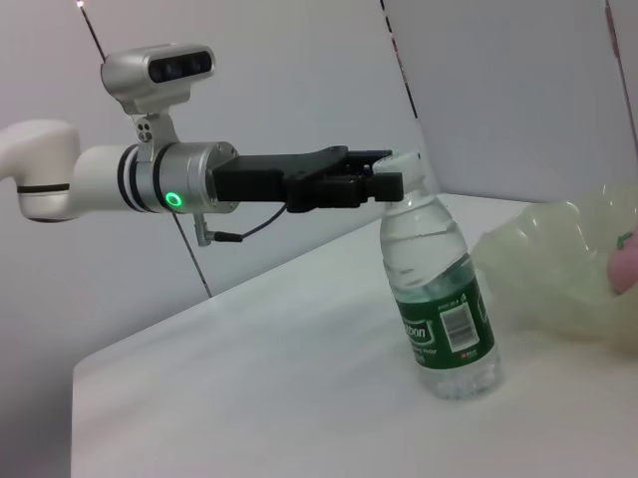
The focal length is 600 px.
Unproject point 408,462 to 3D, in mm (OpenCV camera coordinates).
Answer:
(53, 143, 391)

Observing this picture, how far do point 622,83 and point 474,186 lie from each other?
1.049 ft

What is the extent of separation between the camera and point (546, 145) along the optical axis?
0.715 meters

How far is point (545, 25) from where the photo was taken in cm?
63.8

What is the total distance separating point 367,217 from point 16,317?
0.514 meters

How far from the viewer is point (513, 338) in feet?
1.608

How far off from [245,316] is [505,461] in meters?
0.444

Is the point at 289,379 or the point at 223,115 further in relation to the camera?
the point at 223,115

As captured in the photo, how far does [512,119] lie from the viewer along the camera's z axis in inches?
29.47

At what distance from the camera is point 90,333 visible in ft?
2.727

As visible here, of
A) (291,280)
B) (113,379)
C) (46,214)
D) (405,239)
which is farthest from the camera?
(291,280)

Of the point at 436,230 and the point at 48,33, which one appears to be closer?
the point at 436,230

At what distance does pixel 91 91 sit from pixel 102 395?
383 mm

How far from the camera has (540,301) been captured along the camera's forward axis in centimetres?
44.7

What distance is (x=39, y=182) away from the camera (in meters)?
0.489

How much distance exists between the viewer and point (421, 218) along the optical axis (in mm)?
411

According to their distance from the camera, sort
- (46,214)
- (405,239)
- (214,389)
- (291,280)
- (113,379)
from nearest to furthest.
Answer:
(405,239)
(46,214)
(214,389)
(113,379)
(291,280)

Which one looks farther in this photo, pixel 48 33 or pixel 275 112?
pixel 275 112

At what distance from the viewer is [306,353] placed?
23.46 inches

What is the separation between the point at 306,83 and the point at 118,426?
1.743 ft

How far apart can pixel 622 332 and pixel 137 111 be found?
0.383 m

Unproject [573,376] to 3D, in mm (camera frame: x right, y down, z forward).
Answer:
(170, 94, 418)

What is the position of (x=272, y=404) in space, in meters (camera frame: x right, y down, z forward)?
(-0.046, 0.142, 0.523)
